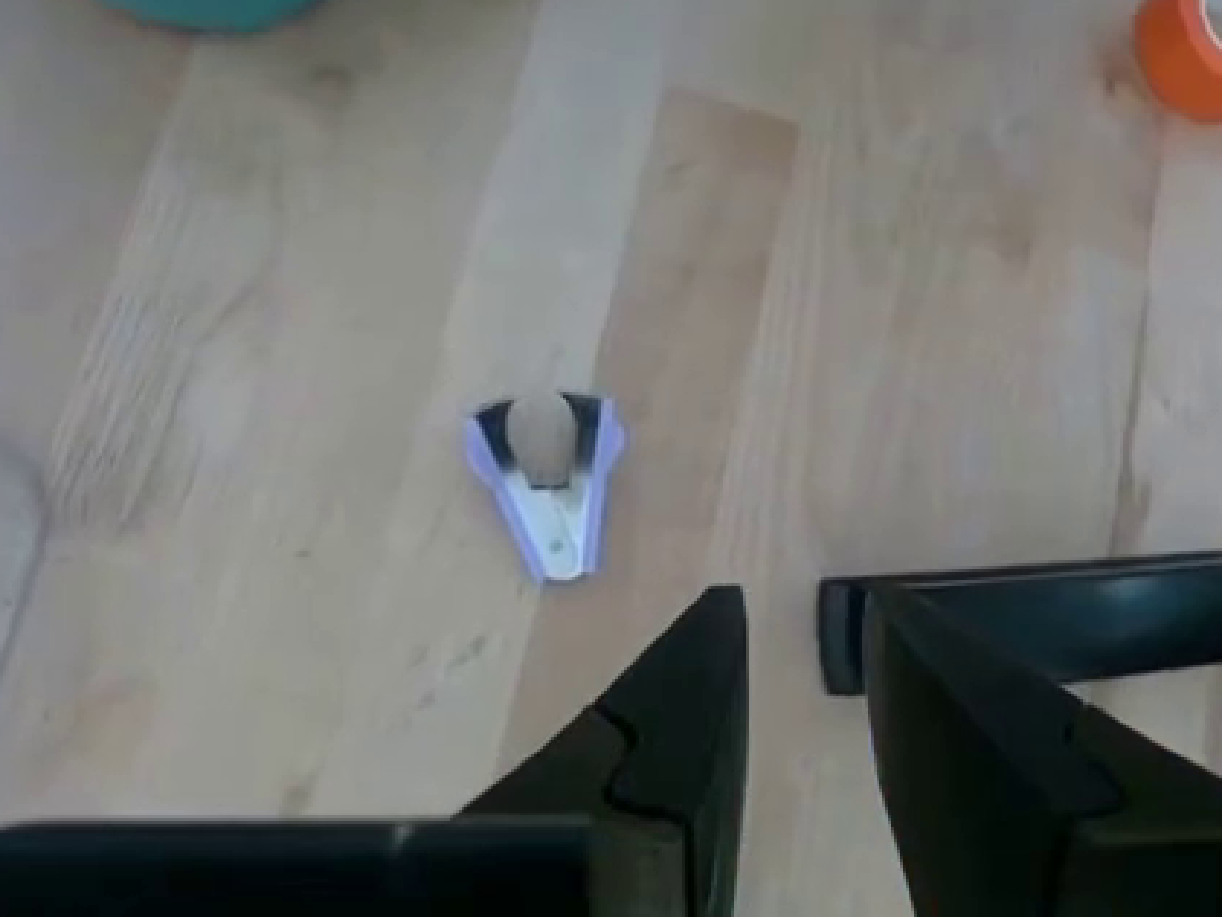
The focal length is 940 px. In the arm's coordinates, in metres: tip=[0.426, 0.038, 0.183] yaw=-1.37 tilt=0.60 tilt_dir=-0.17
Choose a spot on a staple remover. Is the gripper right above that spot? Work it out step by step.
Staple remover: at (550, 474)
Where the gripper would land: (602, 636)
Offset right in the picture ≈ -0.018 m
Offset up in the picture ≈ 0.047 m
Picture right, in the arm's axes = (cos(yaw), sin(yaw)) = (cos(-1.37), sin(-1.37)) = (0.199, -0.980)
Picture up, in the arm's axes = (-sin(yaw), cos(yaw)) = (0.980, 0.199)
Move = offset right × picture right + offset up × picture up = -0.018 × (0.199, -0.980) + 0.047 × (0.980, 0.199) = (0.042, 0.027) m
Goal = tip + move = (0.426, 0.038) + (0.042, 0.027) = (0.468, 0.065) m
Distance to move = √(0.042² + 0.027²) = 0.050 m
Lined up (within 0.02 m)? 0.050 ≥ 0.02, so no
